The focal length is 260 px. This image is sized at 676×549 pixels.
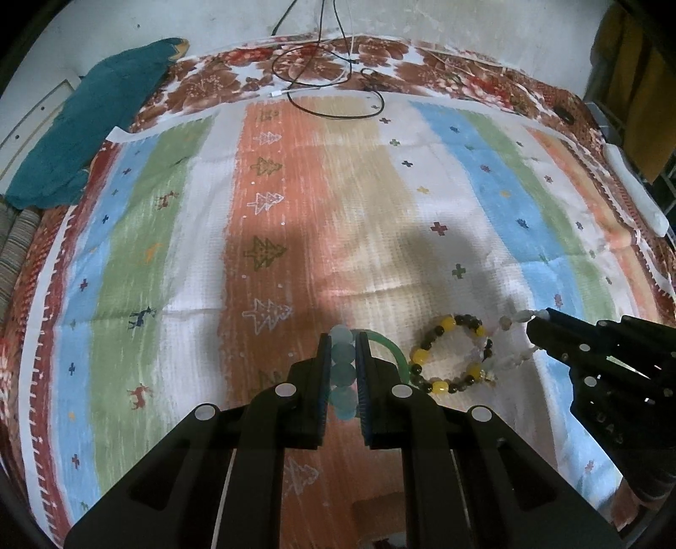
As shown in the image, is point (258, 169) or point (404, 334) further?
point (258, 169)

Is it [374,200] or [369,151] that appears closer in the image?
[374,200]

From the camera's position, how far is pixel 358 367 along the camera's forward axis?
0.101 metres

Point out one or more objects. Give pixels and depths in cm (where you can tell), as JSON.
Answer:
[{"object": "yellow-and-dark bead bracelet", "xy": [450, 354]}, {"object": "whitish bead strand", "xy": [513, 338]}, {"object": "striped cloth", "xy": [295, 210], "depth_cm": 27.4}]

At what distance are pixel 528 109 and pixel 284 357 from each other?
0.919 metres

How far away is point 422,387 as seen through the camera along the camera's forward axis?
0.197 meters

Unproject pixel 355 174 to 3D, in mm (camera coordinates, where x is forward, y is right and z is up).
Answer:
(307, 16, 130)

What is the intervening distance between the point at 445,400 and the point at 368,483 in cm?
9.5

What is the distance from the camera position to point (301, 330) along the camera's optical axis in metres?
0.213

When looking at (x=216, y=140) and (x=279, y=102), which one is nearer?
(x=216, y=140)

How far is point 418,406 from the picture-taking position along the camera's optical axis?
70mm

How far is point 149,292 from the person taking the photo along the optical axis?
0.708 ft

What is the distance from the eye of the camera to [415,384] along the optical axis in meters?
0.200

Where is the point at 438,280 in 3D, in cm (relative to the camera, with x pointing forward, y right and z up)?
(24.5, 9.5, -0.2)

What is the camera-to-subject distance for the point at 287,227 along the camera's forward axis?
26.2 centimetres

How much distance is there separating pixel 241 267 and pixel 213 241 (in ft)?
0.156

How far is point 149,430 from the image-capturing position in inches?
6.06

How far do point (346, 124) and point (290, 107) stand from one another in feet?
0.386
